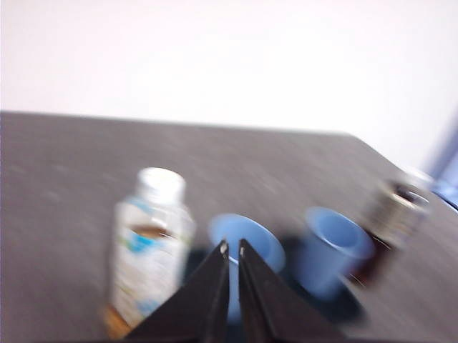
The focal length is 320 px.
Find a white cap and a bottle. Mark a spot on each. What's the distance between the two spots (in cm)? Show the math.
White cap: at (159, 186), depth ≈ 27.8 cm
Bottle: at (154, 228), depth ≈ 28.4 cm
Difference across the image ≈ 3.8 cm
Depth difference = 28.4 - 27.8 = 0.6 cm
Straight-line distance = √(difference across the image² + depth difference²) = √(3.8² + 0.6²) = 3.8 cm
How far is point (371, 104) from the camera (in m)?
1.184
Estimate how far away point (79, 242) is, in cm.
45.8
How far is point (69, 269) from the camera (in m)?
0.421
